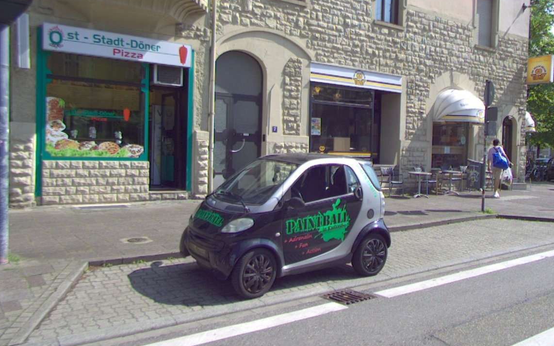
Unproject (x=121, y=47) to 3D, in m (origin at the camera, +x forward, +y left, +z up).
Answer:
(10.33, 3.27, 2.54)

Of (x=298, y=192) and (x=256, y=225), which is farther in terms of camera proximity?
(x=298, y=192)

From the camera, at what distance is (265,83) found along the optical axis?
41.2 ft

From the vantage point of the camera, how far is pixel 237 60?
12245 millimetres

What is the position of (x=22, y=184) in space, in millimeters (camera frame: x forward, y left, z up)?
(9622, 4874, -215)

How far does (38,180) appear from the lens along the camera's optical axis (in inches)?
385

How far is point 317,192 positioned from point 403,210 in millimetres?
4740

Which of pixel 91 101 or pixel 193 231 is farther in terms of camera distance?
pixel 91 101

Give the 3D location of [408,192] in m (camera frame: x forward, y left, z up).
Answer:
(14.79, -4.12, -0.57)

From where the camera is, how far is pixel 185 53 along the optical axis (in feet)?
36.2

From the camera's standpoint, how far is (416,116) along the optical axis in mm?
15476

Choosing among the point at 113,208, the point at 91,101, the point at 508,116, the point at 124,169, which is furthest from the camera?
the point at 508,116

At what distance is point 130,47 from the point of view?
1044 centimetres

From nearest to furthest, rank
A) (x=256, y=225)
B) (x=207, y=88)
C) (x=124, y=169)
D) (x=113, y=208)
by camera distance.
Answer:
(x=256, y=225) < (x=113, y=208) < (x=124, y=169) < (x=207, y=88)

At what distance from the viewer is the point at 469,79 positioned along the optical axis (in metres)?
16.8

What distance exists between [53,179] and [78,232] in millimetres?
2911

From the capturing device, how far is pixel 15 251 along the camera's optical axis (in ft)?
20.8

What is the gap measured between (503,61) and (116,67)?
45.5 feet

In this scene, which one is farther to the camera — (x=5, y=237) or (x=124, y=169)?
(x=124, y=169)

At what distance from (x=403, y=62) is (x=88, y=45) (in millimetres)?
9378

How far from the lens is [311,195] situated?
6984mm

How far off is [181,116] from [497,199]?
9349mm

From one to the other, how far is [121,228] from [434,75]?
464 inches
